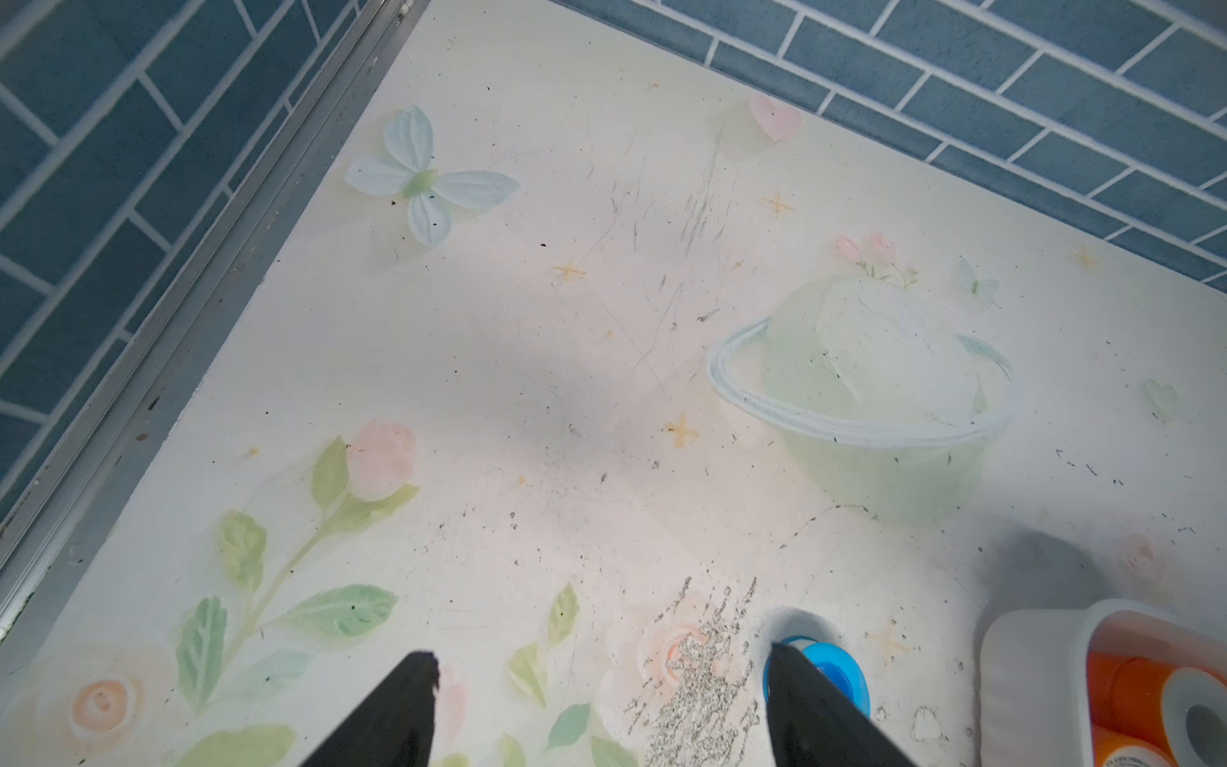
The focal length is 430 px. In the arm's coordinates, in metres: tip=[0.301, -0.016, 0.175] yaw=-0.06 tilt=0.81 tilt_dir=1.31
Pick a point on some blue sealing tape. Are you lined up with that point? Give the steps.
Blue sealing tape: at (841, 664)
Going straight down, the gripper lands at: (541, 597)
Error right in the image ≈ 0.173 m
Error up in the image ≈ -0.035 m
Image right, in the arm's axes = (cos(yaw), sin(yaw)) = (cos(-0.06), sin(-0.06)) = (0.998, -0.060)
Image up, in the arm's axes = (-sin(yaw), cos(yaw)) = (0.060, 0.998)
Move = error right × image right + error up × image up = 0.173 × (0.998, -0.060) + (-0.035) × (0.060, 0.998) = (0.171, -0.045) m
New position = tip + move = (0.301, -0.016) + (0.171, -0.045) = (0.472, -0.061) m
Distance to move = √(0.171² + (-0.045)²) = 0.177 m
Lined up (within 0.02 m)? 0.177 ≥ 0.02, so no
